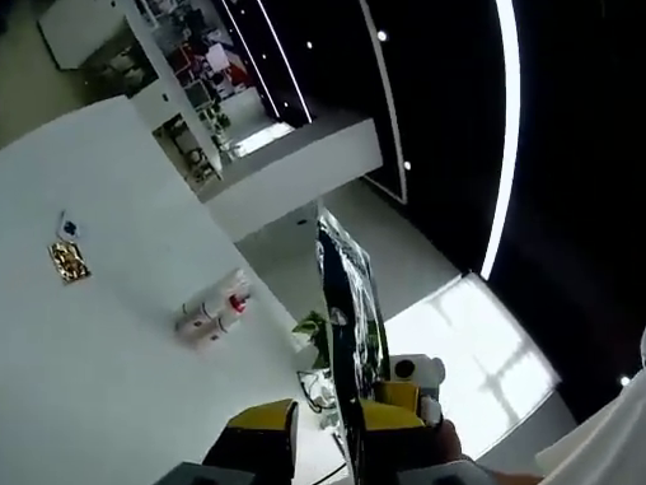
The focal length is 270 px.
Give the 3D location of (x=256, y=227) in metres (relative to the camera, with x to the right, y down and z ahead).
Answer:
(-0.798, -0.193, 3.163)

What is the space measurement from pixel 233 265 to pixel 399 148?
2.578 m

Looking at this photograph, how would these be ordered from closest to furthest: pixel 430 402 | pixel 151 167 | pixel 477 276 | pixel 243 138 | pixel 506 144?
pixel 430 402
pixel 151 167
pixel 506 144
pixel 477 276
pixel 243 138

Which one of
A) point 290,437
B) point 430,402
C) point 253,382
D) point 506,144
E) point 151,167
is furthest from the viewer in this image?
point 506,144

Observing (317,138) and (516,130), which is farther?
(317,138)

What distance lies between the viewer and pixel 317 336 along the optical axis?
1233 mm

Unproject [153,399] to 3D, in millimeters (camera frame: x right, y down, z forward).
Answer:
(-242, 210, 273)

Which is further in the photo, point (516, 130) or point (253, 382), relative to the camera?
point (516, 130)

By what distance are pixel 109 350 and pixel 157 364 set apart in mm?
97

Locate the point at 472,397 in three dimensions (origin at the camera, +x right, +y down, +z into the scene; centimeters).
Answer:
(142.1, 140.0, 192.0)

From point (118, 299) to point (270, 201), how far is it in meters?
2.785

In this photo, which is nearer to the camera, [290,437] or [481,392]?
[290,437]

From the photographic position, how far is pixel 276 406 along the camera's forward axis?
93 mm

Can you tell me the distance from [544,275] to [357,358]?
2697mm

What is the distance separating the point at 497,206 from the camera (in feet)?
5.835

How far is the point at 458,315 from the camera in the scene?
99.54 inches

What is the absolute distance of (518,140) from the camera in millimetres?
1289

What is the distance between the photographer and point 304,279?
328.2 centimetres

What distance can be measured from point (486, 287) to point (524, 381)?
1162 millimetres

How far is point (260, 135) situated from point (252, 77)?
5.393 feet

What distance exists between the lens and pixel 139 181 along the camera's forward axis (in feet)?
1.959

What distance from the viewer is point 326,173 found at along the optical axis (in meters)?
3.115

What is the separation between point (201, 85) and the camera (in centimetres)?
305.0
